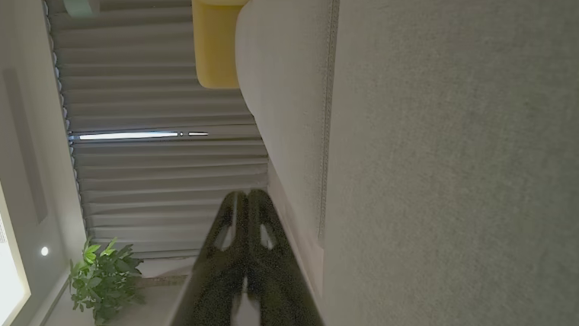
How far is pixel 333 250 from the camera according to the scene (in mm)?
395

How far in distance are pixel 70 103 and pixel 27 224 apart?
4.053 feet

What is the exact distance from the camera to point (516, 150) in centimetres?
15.6

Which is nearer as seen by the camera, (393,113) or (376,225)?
(393,113)

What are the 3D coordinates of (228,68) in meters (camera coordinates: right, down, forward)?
(-0.457, -0.711, 2.796)

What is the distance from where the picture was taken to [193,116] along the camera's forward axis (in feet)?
12.245

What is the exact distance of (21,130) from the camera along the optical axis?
10.436 feet

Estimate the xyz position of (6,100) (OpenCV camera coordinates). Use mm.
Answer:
(-2441, -550, 2959)

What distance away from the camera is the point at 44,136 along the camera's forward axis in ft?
11.383

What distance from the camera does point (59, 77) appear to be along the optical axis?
3.387 meters

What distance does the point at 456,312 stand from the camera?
191 millimetres

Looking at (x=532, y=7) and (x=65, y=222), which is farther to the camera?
(x=65, y=222)

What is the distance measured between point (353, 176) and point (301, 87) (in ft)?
1.144

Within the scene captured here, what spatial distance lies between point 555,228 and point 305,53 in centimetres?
51.5

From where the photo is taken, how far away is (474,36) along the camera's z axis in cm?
17.7

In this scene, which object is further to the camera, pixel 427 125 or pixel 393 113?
pixel 393 113

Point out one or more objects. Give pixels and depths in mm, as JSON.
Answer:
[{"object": "potted plant", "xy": [105, 282], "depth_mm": 3131}]

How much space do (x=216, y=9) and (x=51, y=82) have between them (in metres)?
1.928
